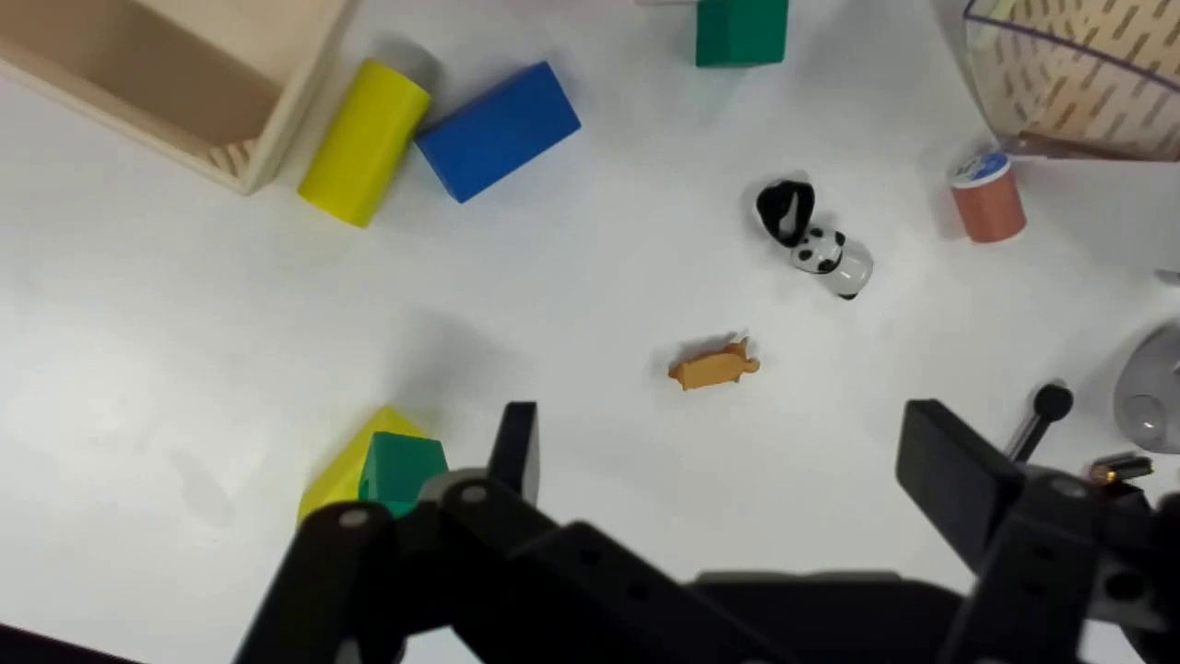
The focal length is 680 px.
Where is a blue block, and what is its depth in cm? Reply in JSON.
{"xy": [498, 132], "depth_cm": 26.9}
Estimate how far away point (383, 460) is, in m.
0.265
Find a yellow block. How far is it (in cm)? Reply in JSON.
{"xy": [347, 470], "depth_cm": 29.4}
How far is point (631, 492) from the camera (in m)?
0.373
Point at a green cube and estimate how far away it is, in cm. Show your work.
Position in the image: (740, 32)
Endpoints: (695, 34), (786, 34)
Apparent span = 786 - 695 = 91 px
Actual span ≈ 4.0 cm
Depth = focal length × actual span / apparent span = 680 × 4.0 / 91 = 29.9 cm
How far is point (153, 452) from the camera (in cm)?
28.7
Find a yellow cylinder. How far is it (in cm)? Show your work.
Position in the image: (365, 143)
Endpoints: (331, 215), (402, 74)
Apparent span = √((402 - 331)² + (215 - 74)²) = 158 px
Actual span ≈ 6.0 cm
Depth = focal length × actual span / apparent span = 680 × 6.0 / 158 = 25.8 cm
